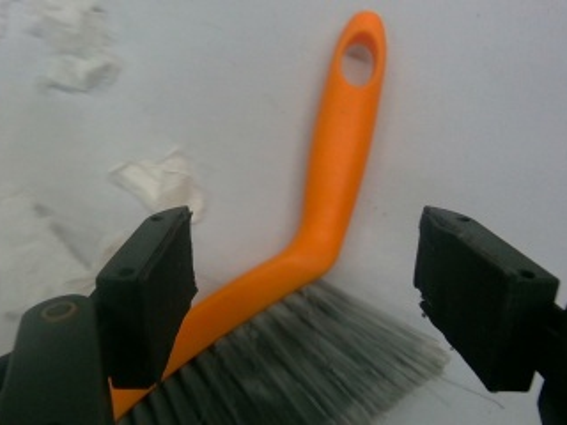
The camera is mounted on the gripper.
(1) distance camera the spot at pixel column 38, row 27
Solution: 17.8 cm.
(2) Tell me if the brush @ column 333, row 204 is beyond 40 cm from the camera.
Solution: Nope.
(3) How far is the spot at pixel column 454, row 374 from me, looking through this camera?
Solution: 16.3 cm.
